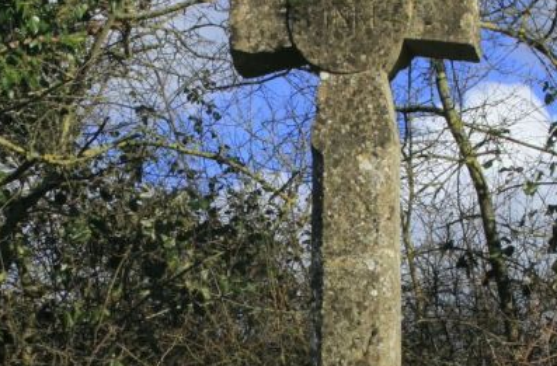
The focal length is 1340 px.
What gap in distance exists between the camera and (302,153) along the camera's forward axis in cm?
971

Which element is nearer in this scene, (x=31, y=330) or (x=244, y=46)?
(x=244, y=46)

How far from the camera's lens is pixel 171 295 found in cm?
851

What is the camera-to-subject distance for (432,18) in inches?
218

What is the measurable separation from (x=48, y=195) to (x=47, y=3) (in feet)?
4.75

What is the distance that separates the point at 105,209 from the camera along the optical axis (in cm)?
865

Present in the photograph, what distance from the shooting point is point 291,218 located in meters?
9.11

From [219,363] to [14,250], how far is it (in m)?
1.45

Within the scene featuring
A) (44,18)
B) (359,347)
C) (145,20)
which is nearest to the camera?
(359,347)

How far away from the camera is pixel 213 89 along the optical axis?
957cm

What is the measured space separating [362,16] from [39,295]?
364cm

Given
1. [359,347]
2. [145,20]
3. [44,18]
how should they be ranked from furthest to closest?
1. [145,20]
2. [44,18]
3. [359,347]

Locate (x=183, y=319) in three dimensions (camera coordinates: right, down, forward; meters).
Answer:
(-0.61, 0.86, 8.48)

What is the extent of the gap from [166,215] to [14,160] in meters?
1.04

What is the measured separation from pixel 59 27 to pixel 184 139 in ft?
5.30

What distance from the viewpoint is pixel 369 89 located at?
5433 millimetres

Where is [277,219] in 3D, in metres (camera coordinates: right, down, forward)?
(-0.01, 0.25, 9.04)

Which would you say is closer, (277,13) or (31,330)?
(277,13)

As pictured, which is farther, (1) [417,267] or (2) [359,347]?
(1) [417,267]

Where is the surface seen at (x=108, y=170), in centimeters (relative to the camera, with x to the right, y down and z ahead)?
(-111, -8, 878)

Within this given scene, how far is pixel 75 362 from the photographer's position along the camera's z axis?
7.91 meters

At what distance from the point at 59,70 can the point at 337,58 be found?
348cm

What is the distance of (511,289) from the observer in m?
8.42
